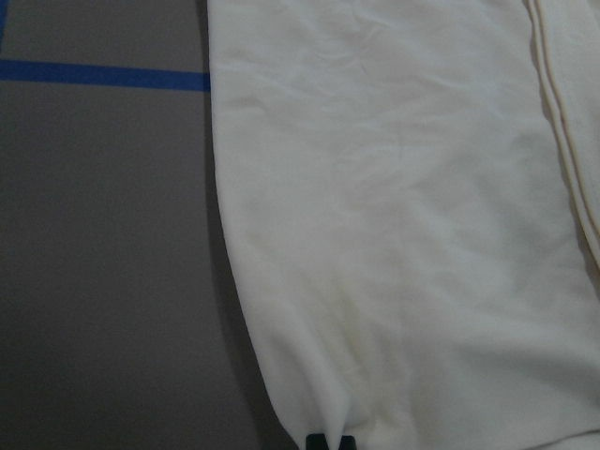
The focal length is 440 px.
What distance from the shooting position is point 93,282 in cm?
16.5

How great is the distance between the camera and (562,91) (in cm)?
23.5

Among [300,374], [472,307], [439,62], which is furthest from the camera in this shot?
[439,62]

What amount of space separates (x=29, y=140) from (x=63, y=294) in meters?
0.07

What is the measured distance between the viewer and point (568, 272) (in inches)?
8.12

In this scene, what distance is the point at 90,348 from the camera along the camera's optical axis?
0.16 meters

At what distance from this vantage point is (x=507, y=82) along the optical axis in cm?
23.2

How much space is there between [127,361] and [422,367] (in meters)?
0.11

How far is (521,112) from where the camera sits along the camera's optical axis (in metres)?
0.23

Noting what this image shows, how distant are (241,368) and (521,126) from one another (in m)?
0.18

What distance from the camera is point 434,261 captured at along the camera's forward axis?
0.618ft

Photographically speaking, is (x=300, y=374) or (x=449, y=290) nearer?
(x=300, y=374)

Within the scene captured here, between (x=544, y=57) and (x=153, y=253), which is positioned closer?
(x=153, y=253)

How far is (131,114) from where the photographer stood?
189 millimetres

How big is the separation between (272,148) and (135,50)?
78mm

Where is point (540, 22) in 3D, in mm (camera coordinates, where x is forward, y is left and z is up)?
(249, -138, 118)

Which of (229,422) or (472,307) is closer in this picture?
(229,422)

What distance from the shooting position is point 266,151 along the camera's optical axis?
19.4 cm

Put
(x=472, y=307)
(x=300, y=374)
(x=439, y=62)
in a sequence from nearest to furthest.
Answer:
1. (x=300, y=374)
2. (x=472, y=307)
3. (x=439, y=62)

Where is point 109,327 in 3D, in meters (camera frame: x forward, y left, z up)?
(0.161, 0.071, -0.037)

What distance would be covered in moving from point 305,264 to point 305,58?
10.4cm

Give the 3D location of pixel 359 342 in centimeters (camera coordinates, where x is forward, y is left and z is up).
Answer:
(17.3, -2.3, -4.6)

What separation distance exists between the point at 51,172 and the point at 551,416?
0.748 ft
